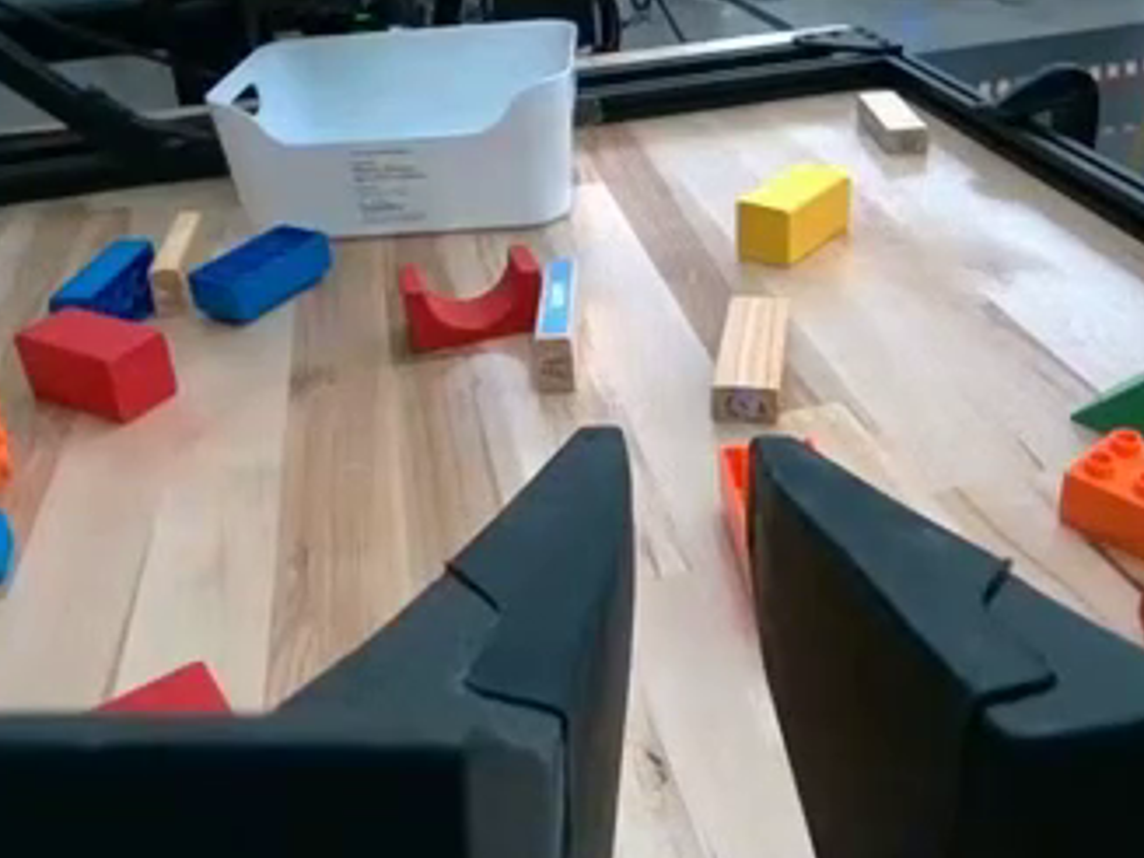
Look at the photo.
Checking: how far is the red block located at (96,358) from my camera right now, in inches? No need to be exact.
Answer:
Approximately 18 in
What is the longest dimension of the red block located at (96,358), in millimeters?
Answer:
Approximately 68 mm
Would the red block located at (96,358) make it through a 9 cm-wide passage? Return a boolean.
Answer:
True
